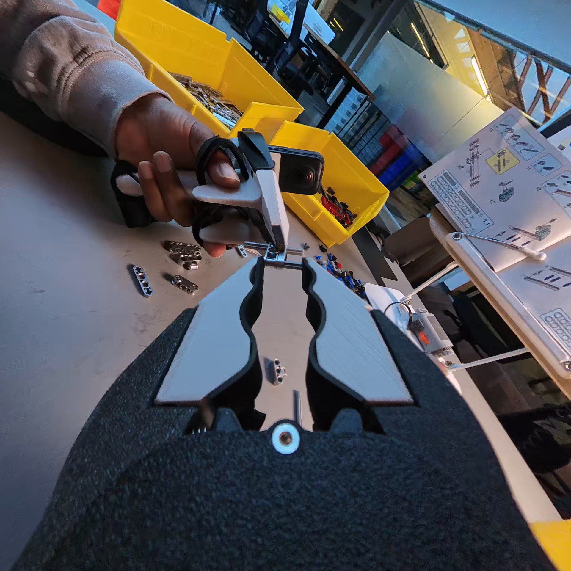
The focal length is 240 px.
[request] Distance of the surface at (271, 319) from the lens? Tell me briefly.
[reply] I'd say 10.6in.
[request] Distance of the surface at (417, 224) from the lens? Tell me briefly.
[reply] I'd say 82.5in.
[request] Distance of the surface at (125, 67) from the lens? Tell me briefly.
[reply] I'd say 8.1in.
